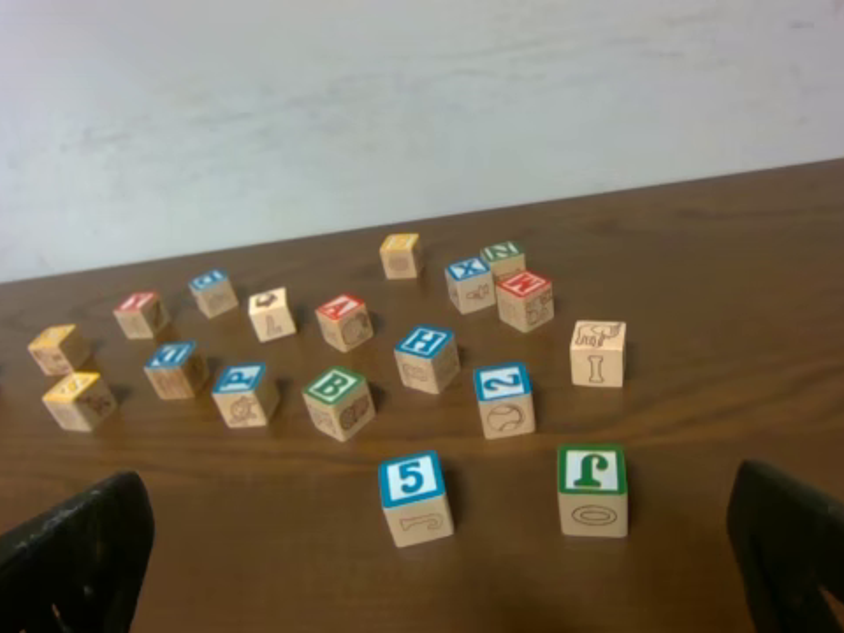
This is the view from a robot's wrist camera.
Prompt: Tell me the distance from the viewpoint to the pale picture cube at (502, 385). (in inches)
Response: 12.7 in

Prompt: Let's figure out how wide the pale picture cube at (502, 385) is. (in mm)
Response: 29 mm

